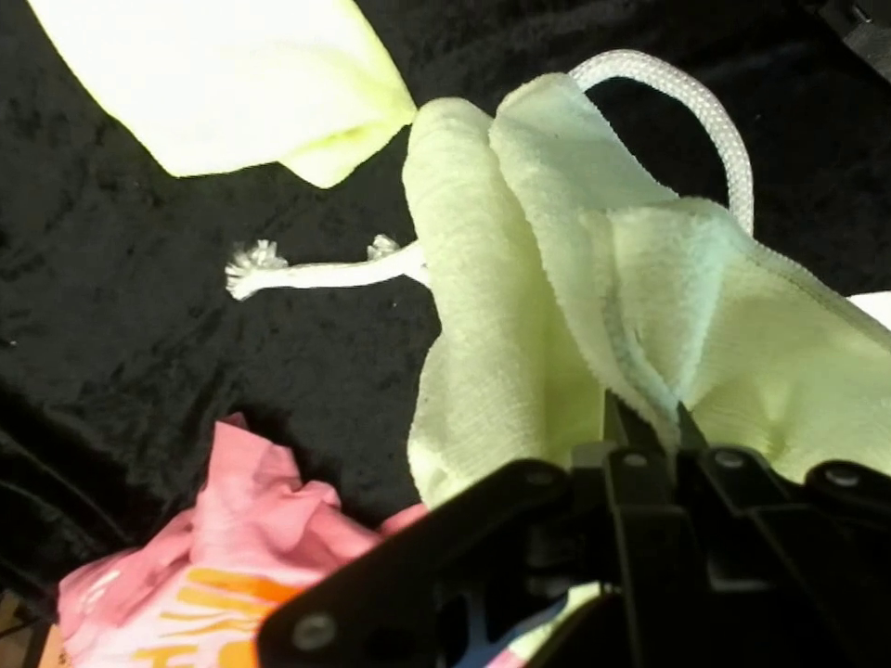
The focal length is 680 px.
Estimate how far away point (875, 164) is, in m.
0.399
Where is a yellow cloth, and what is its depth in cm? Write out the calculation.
Position in the image: (242, 82)
Edges: (90, 93), (407, 93)
Span in the image = 407 - 90 = 317 px
True span ≈ 15.0 cm
Depth = focal length * true span / span in the image = 680 * 15.0 / 317 = 32.2 cm
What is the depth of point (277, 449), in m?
0.434
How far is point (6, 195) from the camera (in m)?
0.391
